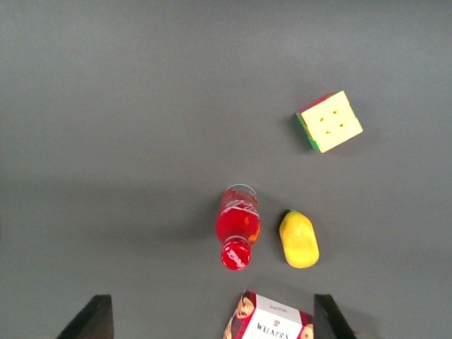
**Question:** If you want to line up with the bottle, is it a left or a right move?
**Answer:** Right.

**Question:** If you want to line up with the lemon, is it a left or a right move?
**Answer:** Right.

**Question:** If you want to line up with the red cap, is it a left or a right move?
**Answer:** Right.

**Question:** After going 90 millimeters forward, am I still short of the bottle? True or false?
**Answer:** True.

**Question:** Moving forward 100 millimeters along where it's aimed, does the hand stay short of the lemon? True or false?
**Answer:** True.

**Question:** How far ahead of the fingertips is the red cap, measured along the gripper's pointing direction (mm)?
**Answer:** 156 millimeters.

